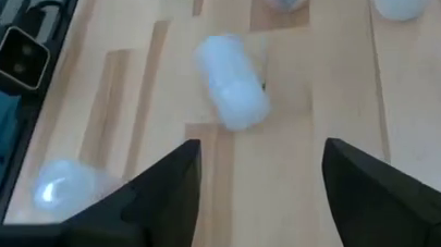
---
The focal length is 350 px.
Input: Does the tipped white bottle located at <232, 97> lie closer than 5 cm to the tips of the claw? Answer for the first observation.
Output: Nope
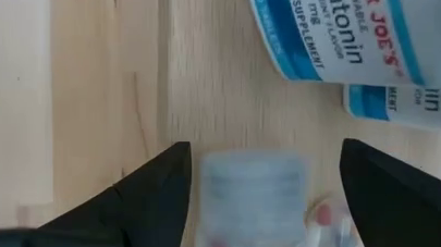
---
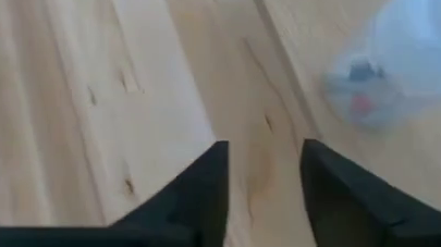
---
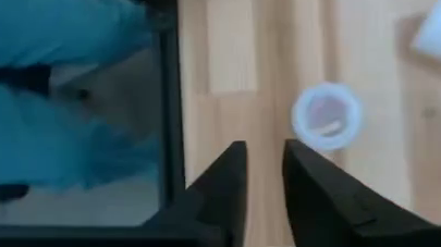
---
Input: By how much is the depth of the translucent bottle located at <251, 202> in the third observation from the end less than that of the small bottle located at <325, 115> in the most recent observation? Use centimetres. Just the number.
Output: 4.6
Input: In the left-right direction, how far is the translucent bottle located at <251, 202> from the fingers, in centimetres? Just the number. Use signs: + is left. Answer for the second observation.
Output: +0.4
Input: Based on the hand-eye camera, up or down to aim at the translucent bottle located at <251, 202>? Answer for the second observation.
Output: down
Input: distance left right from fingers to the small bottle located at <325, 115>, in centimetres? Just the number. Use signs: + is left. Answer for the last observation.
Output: -3.4
